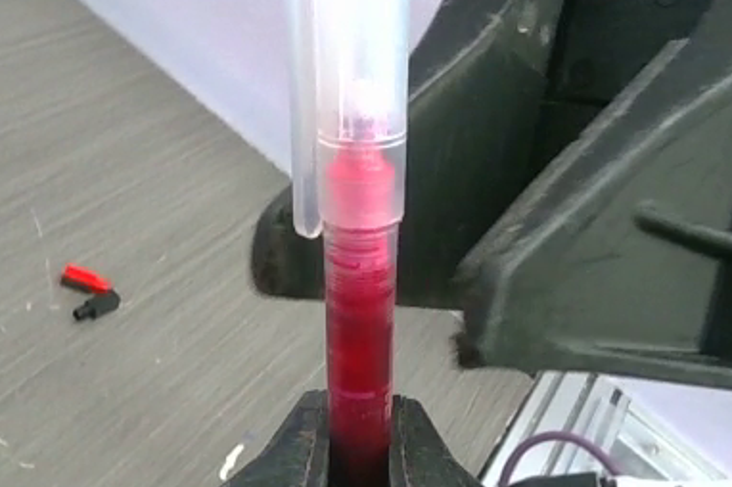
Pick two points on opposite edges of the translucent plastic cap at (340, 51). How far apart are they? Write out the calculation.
Actual span ≈ 1.4 cm
Edges: (292, 51), (407, 51)
Span in the image = 407 - 292 = 115 px
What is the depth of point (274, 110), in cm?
76.5
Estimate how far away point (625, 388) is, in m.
0.756
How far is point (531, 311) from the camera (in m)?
0.099
